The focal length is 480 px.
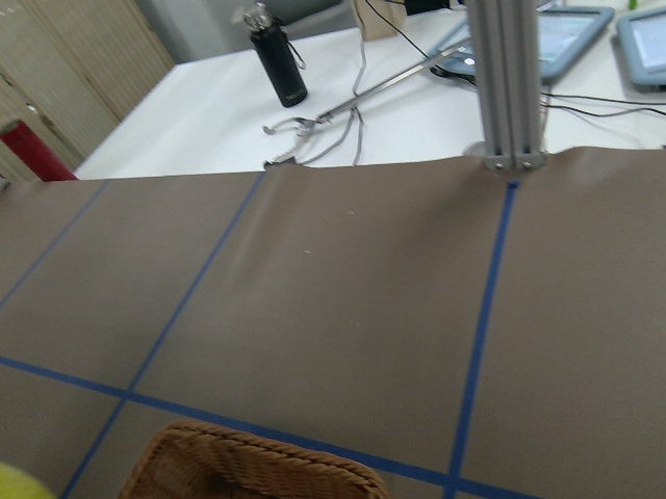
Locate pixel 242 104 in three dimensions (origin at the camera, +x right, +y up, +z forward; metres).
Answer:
(-0.232, 0.368, 1.233)

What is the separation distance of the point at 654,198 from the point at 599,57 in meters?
0.46

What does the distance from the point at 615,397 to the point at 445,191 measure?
0.31m

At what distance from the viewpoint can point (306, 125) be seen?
1022 mm

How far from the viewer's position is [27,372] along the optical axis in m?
0.69

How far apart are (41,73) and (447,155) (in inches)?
62.59

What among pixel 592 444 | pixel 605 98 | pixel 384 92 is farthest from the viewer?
pixel 384 92

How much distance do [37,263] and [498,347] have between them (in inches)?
32.02

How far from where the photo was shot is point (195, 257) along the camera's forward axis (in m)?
0.71

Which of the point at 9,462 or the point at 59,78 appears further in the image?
the point at 59,78

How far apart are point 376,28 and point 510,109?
0.76m

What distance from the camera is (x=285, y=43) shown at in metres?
1.06

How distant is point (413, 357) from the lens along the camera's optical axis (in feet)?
1.58

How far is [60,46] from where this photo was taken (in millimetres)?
1776

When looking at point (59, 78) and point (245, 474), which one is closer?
point (245, 474)

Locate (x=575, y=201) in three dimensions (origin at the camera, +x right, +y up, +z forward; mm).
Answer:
(268, 52, 530)

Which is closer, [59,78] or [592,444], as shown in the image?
[592,444]

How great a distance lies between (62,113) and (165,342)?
1.51 meters

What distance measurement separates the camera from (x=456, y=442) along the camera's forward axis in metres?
0.41

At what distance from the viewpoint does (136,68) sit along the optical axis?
2.10 m

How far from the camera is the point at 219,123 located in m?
1.21

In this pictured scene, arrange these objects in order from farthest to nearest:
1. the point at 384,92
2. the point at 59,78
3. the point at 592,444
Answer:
the point at 59,78 > the point at 384,92 > the point at 592,444

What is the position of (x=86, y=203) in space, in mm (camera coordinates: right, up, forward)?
(-491, 89, 956)
